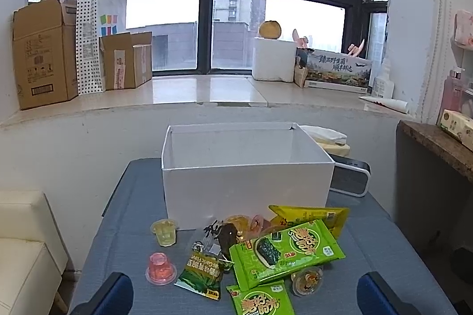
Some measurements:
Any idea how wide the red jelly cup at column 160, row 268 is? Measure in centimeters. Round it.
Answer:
4 cm
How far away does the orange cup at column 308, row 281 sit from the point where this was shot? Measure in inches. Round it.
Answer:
14 in
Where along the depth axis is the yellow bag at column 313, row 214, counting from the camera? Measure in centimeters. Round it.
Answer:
41 cm
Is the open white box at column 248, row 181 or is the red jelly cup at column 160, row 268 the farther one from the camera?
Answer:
the open white box
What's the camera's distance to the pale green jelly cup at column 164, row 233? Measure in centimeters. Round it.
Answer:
42 cm
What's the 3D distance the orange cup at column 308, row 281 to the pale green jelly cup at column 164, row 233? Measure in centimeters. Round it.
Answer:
23 cm
